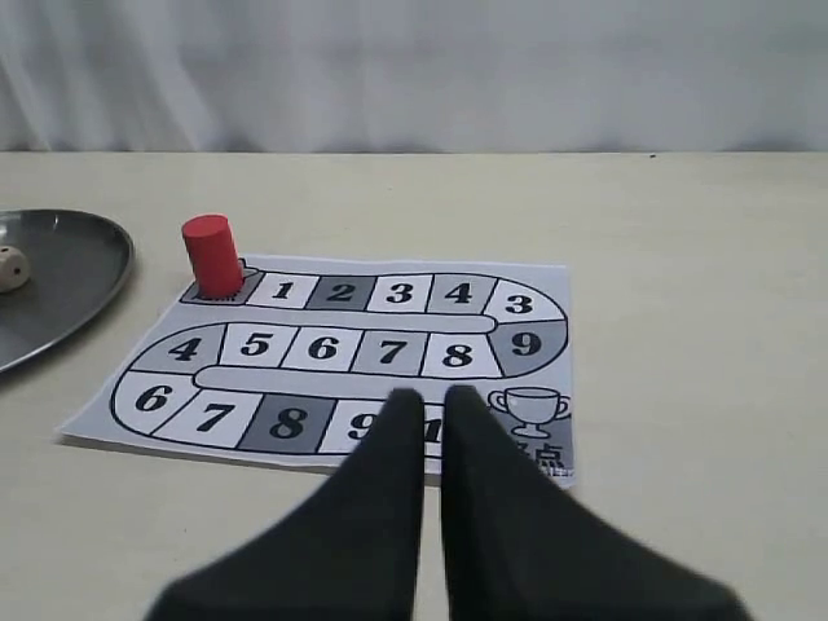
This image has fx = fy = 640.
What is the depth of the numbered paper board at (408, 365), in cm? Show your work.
Physical size ≈ 29.5 cm
Edge pixels: (137, 346), (571, 377)
Size in the image = √((571 − 137)² + (377 − 346)²) = 435 px
Depth = focal length × physical size / size in the image = 640 × 29.5 / 435 = 43.4 cm
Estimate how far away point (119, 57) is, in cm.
70.5
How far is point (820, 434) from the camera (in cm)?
35.2
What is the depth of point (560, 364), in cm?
40.8
